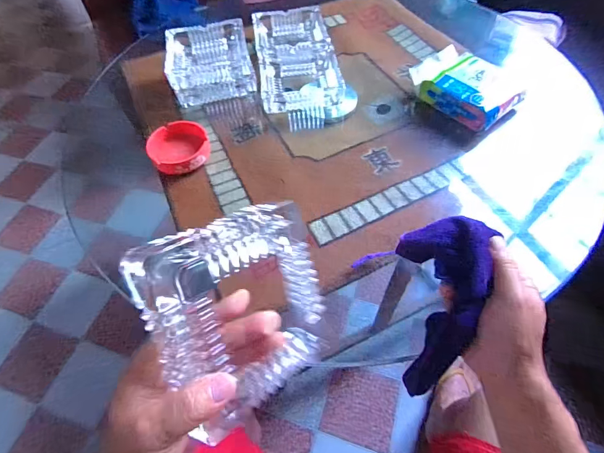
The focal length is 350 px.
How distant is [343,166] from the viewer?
0.588m

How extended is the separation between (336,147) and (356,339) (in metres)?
0.596

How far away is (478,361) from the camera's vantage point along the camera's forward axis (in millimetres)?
333

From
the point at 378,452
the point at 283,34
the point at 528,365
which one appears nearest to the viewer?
the point at 528,365

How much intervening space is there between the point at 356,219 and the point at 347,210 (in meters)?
0.021

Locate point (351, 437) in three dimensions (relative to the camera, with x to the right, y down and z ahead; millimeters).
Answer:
(126, 542, 901)

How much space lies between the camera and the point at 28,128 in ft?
6.073

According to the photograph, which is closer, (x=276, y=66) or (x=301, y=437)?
(x=276, y=66)

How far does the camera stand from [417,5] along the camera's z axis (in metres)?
1.288

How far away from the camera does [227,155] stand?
2.020 feet

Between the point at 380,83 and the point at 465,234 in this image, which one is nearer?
the point at 465,234

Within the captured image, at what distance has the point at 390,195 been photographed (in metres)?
0.544

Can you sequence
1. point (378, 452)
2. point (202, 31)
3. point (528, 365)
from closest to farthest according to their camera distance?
1. point (528, 365)
2. point (202, 31)
3. point (378, 452)

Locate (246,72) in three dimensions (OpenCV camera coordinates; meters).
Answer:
(-0.101, -0.281, 0.640)

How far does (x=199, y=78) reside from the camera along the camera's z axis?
645mm

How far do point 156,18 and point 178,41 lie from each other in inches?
28.49

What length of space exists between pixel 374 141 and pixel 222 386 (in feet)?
1.639

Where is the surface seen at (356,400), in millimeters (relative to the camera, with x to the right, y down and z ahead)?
(146, 467, 938)

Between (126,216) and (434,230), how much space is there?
50.55 inches

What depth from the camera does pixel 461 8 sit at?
3.891 ft

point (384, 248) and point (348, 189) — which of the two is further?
point (348, 189)

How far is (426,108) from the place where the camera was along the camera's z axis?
2.143 ft

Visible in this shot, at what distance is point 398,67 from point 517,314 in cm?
58.8
